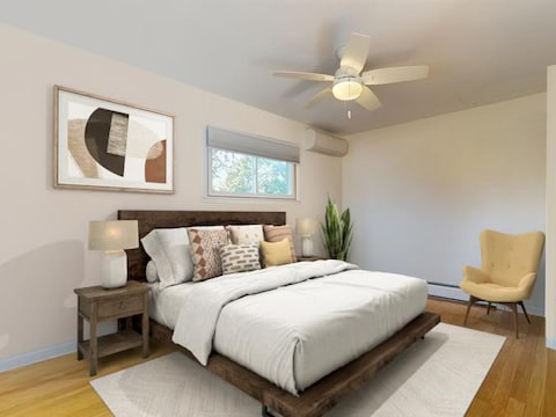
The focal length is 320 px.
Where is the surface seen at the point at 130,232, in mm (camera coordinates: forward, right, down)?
(2657, -1178, 192)

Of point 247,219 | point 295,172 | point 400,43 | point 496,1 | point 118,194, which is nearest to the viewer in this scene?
point 496,1

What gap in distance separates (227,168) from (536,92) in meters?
3.78

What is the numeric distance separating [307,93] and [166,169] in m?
1.77

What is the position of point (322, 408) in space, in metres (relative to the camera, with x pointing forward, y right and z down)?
(1.57, 0.23, 1.00)

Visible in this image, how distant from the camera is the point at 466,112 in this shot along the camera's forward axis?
404 cm

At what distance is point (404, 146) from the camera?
4.68 m

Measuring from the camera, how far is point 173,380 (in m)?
2.30

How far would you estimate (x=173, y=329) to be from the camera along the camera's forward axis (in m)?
2.58

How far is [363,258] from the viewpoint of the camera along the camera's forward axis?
205 inches

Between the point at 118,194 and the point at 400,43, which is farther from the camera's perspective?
the point at 118,194

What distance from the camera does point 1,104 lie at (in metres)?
2.56

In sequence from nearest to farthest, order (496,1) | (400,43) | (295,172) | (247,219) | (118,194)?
(496,1)
(400,43)
(118,194)
(247,219)
(295,172)

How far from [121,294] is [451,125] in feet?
14.3

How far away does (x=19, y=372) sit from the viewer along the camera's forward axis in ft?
8.25

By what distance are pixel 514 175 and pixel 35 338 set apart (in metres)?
5.12

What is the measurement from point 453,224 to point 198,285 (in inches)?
136

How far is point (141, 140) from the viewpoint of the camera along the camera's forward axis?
3222 millimetres

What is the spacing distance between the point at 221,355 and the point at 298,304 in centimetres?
58

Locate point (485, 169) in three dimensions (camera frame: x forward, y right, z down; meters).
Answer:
(3.88, 2.71, -0.51)

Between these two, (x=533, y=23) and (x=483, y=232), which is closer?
(x=533, y=23)

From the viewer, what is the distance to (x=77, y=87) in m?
2.86

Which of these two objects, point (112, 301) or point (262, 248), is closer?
point (112, 301)
